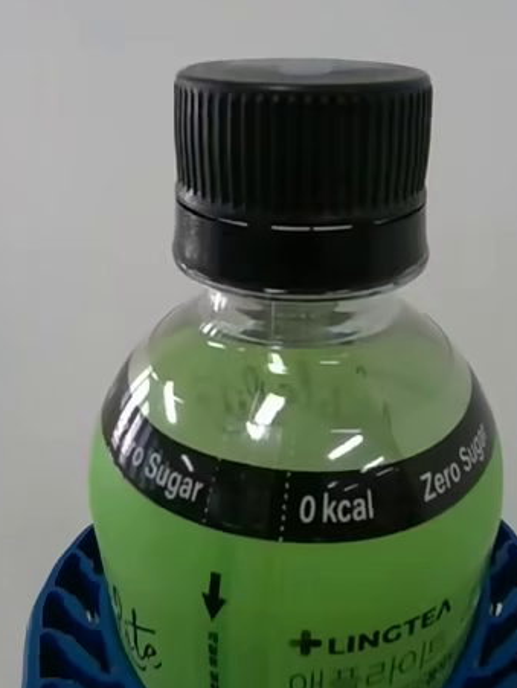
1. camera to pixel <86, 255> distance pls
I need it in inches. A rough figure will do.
The z-distance from the camera to pixel <86, 255> is 11in.
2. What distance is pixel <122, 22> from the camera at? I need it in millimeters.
Pixel <122, 22> lies at roughly 234mm from the camera.
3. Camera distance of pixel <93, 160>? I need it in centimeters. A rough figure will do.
From where the picture was taken, pixel <93, 160> is about 27cm away.
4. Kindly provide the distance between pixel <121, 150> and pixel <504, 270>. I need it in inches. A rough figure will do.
The real-world distance between pixel <121, 150> and pixel <504, 270> is approximately 6in.
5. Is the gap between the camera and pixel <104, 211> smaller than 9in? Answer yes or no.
No
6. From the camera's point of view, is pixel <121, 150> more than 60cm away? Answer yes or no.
No
